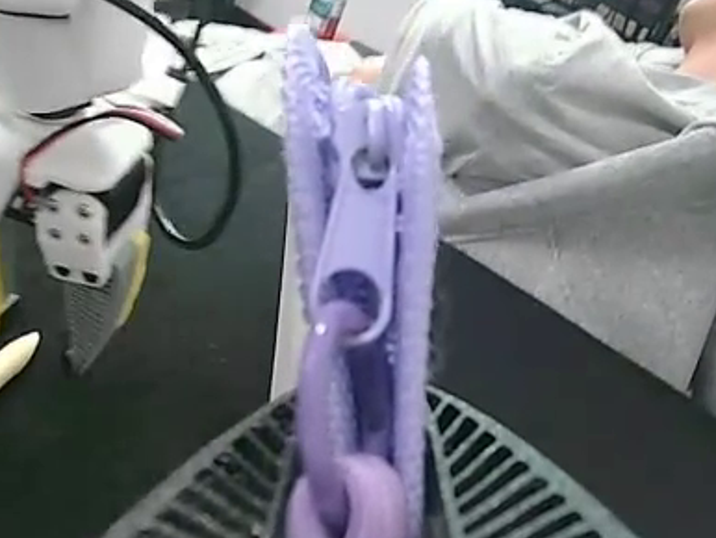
Input: camera to the surface at 193,206 distance pls
A rough figure will do.
Output: About 50 cm.
Input: camera to the surface at 102,182 distance pls
A rough figure will do.
Output: About 29 cm.
Input: camera to the surface at 188,175 distance pls
A rough figure will do.
Output: About 52 cm.
Input: camera to the surface at 559,440 distance pls
A rough figure will do.
Output: About 43 cm.
